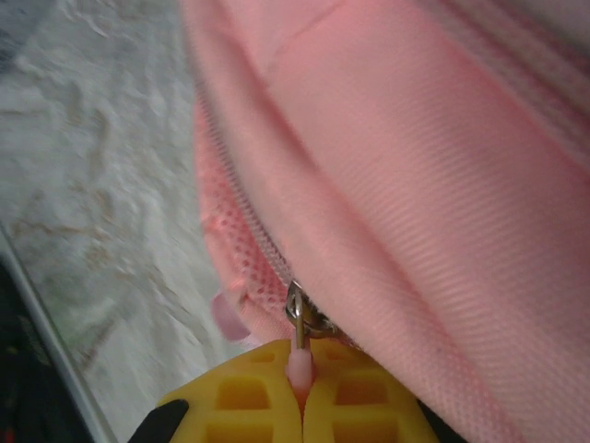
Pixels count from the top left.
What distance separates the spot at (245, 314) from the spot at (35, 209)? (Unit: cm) About 25.2 cm, straight-line.
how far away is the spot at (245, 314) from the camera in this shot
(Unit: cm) I'd say 11.5 cm.
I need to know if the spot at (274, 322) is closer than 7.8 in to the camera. Yes.
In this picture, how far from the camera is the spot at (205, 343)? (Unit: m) About 0.196 m from the camera.
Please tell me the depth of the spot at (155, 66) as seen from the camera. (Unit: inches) About 10.3 in from the camera.
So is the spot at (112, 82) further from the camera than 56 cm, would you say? No.
